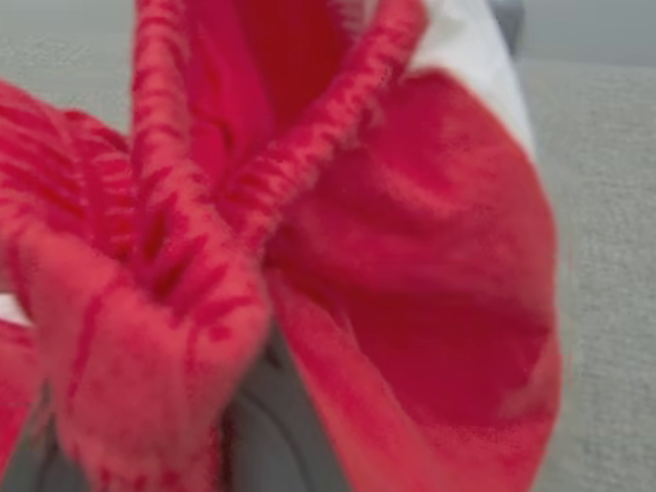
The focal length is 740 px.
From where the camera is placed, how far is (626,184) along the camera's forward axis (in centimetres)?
25.2

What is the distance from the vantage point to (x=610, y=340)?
20.6cm

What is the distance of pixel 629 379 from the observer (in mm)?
198

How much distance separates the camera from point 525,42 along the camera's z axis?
59.8cm
